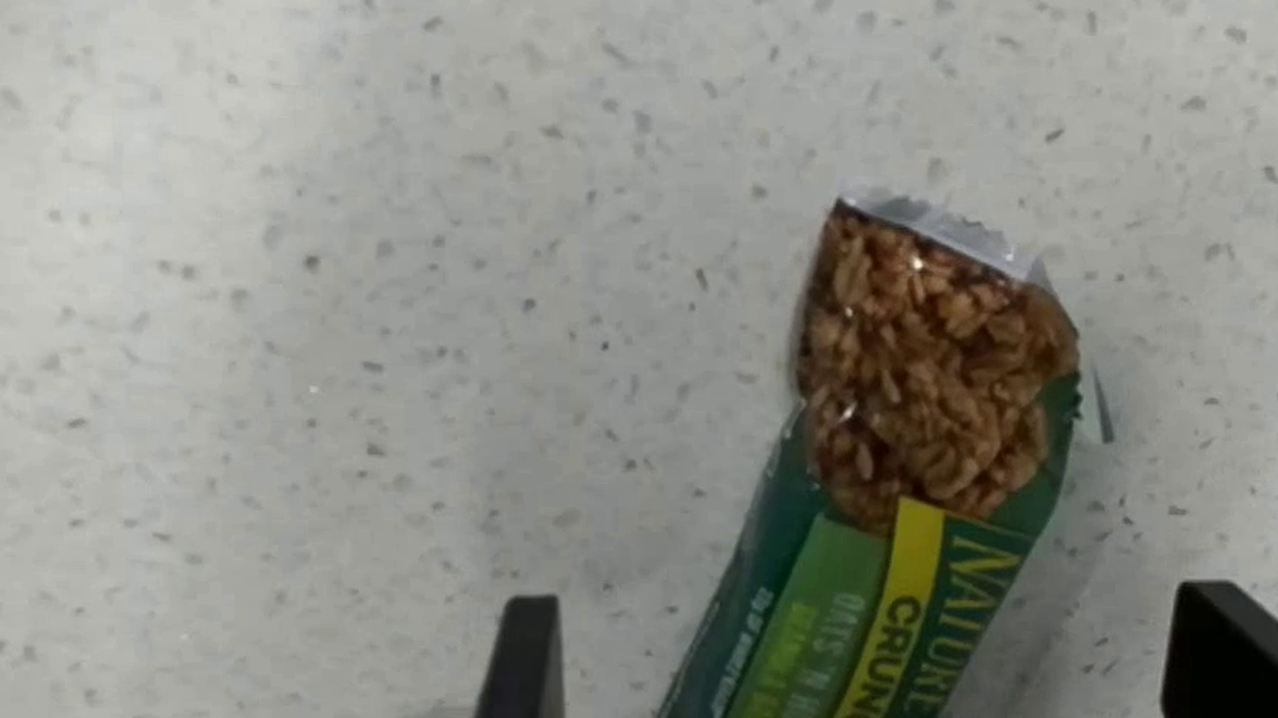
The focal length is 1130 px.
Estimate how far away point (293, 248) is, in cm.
16.5
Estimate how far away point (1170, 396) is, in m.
0.194
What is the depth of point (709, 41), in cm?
16.1
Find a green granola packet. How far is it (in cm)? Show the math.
Position in the image: (901, 509)
Opposite edges: (751, 507), (1003, 596)
Span in the image = √((1003 - 751)² + (596 - 507)²) = 267 px
Physical span ≈ 4.2 cm
Depth = focal length × physical span / span in the image = 1130 × 4.2 / 267 = 17.8 cm
